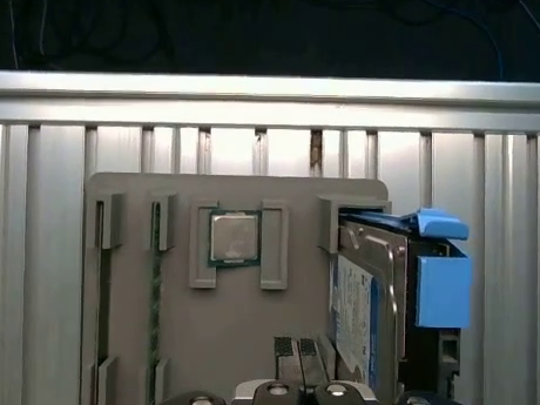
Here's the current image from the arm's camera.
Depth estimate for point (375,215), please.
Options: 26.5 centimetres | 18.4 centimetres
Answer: 26.5 centimetres
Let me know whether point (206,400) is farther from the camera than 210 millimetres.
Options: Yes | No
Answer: No
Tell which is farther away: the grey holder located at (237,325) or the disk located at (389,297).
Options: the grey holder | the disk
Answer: the grey holder
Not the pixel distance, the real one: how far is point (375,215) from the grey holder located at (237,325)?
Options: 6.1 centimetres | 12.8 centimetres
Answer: 12.8 centimetres
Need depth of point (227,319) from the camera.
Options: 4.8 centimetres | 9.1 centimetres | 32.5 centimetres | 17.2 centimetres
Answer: 32.5 centimetres
